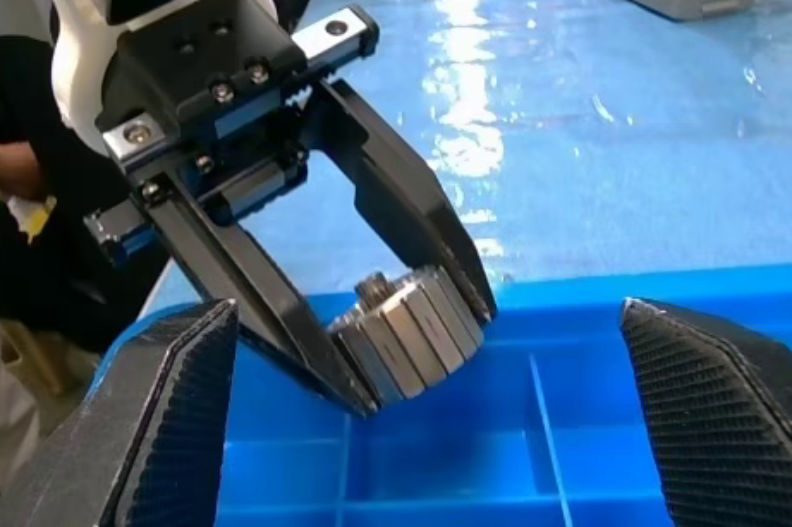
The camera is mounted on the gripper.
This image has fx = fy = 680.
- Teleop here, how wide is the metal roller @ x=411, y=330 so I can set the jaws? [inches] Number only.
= 1
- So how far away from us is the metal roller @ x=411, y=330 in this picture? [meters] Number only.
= 0.15
